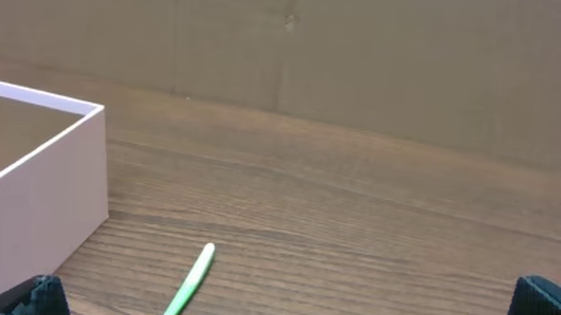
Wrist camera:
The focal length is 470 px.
> Is pixel (284, 276) nearer the camera than pixel (440, 26), or is it the reverse? Reply in plain English.
That's pixel (284, 276).
> Measured from the camera, is pixel (36, 112) farther than pixel (226, 164)?
No.
> Depth reading at pixel (374, 232)? [centimetres] Reply in plain English.
Close to 43.2 cm.
> Pixel (407, 291) is how far from the camera? [centimetres] Reply in plain English.
It's roughly 37.2 cm from the lens.
> Checking: how far is pixel (279, 9) from my camera right now? [centimetres] Reply in plain English.
I'd estimate 57.0 cm.
